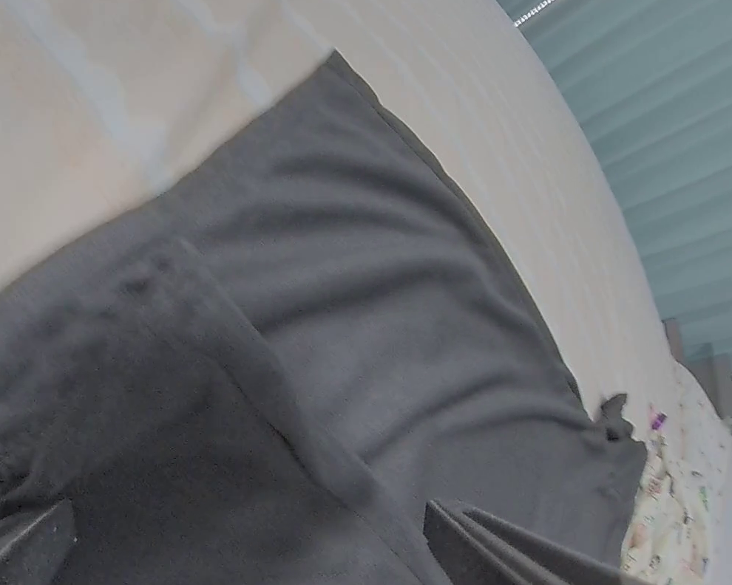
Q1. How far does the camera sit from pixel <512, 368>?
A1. 25.3 centimeters

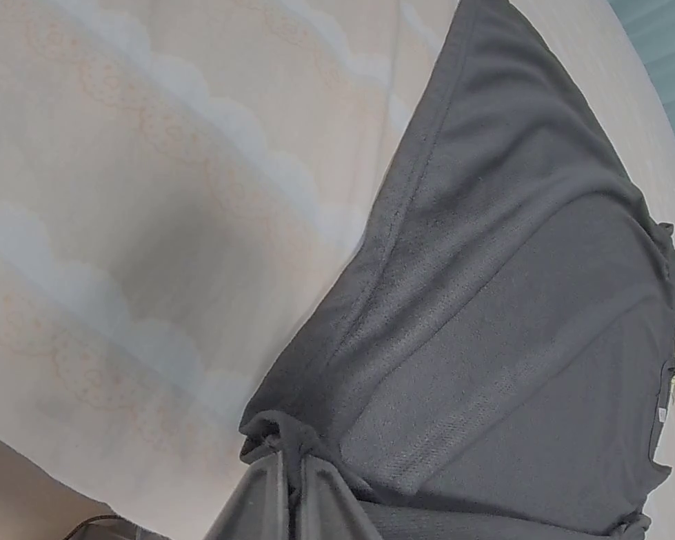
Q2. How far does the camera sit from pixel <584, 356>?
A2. 24.1 centimeters

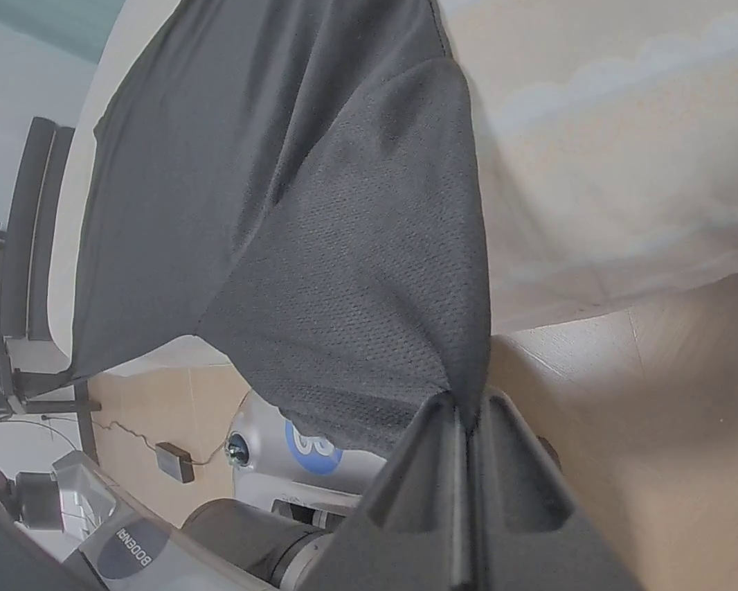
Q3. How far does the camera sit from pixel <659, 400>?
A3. 40.3 centimeters

